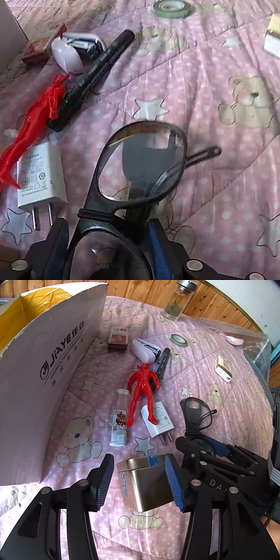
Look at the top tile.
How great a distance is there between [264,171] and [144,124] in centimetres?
9.1

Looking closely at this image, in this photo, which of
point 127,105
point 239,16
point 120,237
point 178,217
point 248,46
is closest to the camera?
point 120,237

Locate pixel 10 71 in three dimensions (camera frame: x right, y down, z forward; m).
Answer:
(-0.158, -0.091, 0.229)

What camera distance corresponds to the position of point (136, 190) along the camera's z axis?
12.2 centimetres

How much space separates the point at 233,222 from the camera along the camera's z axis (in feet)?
0.388

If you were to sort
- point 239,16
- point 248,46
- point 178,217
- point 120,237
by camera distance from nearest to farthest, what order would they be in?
point 120,237
point 178,217
point 248,46
point 239,16

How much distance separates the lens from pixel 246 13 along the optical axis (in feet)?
0.811

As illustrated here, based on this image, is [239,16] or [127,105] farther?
[239,16]

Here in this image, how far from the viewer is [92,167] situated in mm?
149

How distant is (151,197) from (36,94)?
152 millimetres

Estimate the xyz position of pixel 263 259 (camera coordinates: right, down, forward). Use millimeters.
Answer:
(80, 68, 103)

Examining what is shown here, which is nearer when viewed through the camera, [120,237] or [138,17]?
[120,237]

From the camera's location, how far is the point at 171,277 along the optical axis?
0.227 ft

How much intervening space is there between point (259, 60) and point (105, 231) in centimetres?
21.3

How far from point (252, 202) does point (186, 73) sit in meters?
0.121

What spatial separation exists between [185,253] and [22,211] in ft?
0.386

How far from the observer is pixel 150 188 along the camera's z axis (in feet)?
0.402

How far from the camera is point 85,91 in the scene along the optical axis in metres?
0.181

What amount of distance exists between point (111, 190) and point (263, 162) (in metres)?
0.107

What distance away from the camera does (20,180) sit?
0.417 ft

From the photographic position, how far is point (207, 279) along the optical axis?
0.219 feet

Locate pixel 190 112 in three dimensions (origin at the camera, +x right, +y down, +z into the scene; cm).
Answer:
(3.9, -2.1, 16.4)

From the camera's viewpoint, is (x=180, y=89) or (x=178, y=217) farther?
(x=180, y=89)
